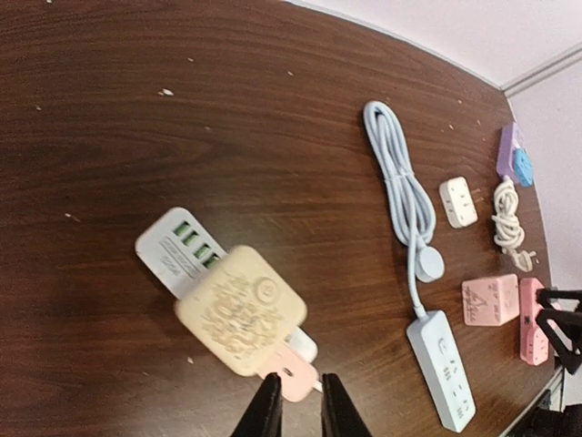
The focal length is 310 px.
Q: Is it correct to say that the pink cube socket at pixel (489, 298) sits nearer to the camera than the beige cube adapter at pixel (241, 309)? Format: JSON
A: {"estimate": "no"}
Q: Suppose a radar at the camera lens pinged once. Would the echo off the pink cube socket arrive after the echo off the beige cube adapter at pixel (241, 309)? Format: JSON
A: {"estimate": "yes"}
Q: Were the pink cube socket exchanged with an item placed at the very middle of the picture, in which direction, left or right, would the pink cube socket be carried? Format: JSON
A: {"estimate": "left"}
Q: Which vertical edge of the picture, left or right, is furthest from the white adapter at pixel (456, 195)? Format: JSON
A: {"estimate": "left"}
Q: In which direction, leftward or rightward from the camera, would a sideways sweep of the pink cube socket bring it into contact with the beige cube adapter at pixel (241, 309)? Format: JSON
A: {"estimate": "leftward"}
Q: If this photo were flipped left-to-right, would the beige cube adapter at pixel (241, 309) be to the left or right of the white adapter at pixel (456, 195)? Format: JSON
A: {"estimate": "right"}
